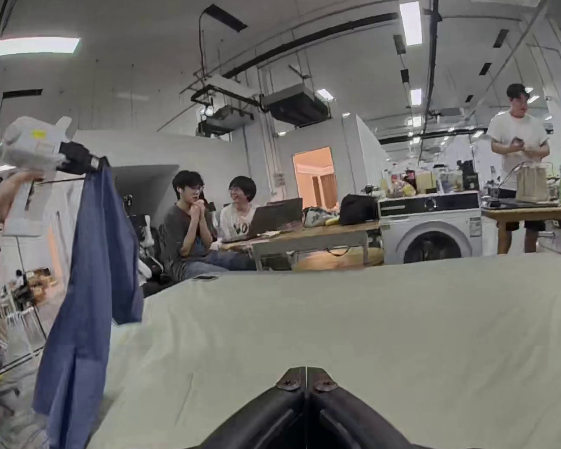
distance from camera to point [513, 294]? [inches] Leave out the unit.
17.5
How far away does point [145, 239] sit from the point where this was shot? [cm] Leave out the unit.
314.1
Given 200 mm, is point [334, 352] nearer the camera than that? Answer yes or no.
no
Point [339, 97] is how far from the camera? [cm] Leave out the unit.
735.6
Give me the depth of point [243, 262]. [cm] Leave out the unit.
179.1
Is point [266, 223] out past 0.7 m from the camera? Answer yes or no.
yes
